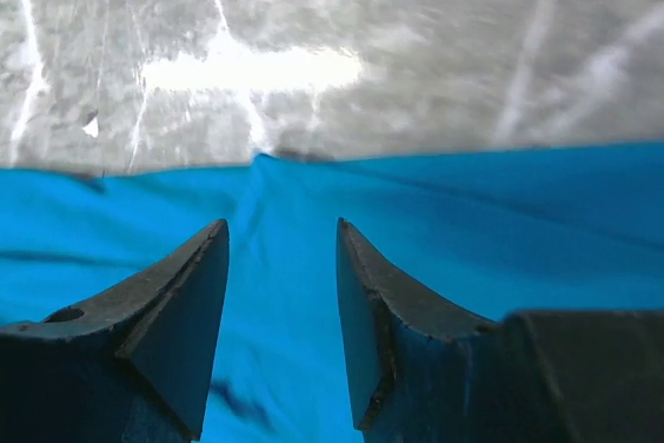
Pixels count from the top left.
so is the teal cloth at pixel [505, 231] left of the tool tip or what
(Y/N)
N
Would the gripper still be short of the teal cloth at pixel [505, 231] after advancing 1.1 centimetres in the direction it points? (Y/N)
Y
